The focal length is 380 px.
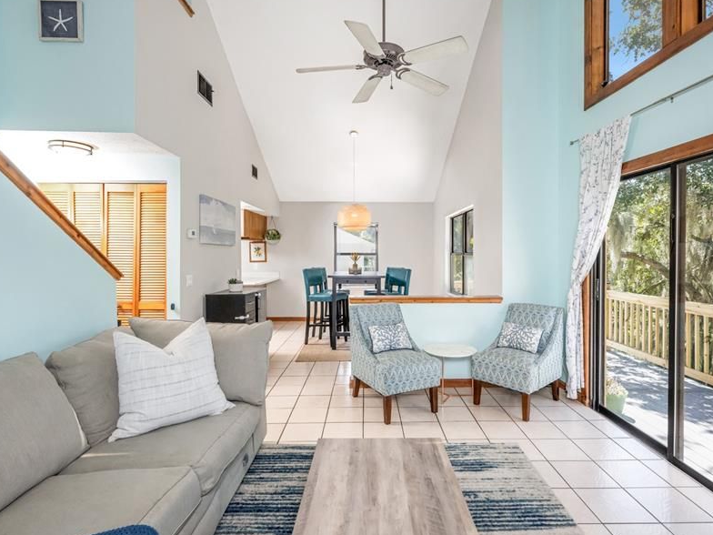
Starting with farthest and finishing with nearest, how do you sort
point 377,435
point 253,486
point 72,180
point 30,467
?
point 72,180, point 377,435, point 253,486, point 30,467

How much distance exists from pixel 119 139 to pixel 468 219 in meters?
4.55

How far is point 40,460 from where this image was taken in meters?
1.36

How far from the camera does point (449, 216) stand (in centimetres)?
637

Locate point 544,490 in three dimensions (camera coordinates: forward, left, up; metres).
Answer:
(2.28, -1.04, -1.26)

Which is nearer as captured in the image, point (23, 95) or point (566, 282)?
point (23, 95)

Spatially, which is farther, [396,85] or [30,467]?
[396,85]

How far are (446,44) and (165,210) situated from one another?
274 cm

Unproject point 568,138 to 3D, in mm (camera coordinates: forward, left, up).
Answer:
(3730, -1919, 1184)

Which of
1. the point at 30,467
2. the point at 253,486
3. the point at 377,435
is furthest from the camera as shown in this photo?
the point at 377,435

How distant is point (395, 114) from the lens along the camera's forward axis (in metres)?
5.40

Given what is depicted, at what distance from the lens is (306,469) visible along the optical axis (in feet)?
7.81

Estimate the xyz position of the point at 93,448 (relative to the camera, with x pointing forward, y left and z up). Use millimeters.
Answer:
(1670, 1225, -835)

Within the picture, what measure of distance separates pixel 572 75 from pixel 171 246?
3969mm

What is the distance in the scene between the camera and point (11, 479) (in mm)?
1226

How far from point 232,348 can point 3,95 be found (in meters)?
2.50

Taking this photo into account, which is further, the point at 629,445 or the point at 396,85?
the point at 396,85

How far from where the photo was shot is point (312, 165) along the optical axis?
6.63 meters

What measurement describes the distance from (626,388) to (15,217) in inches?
169

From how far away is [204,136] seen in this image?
3.84 metres

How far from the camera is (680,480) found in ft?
8.17

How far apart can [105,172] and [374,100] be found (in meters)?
3.37

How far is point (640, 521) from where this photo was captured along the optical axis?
6.89 feet
